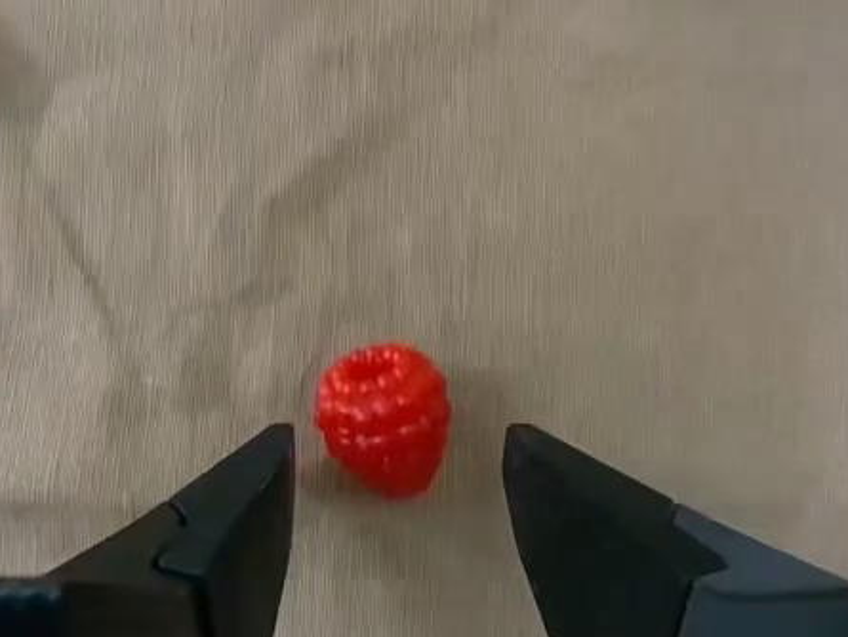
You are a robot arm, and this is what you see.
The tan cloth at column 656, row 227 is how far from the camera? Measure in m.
0.123 m
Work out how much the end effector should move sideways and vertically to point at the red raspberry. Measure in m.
left 0.006 m, up 0.011 m
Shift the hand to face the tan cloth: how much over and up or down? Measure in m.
right 0.050 m, up 0.036 m
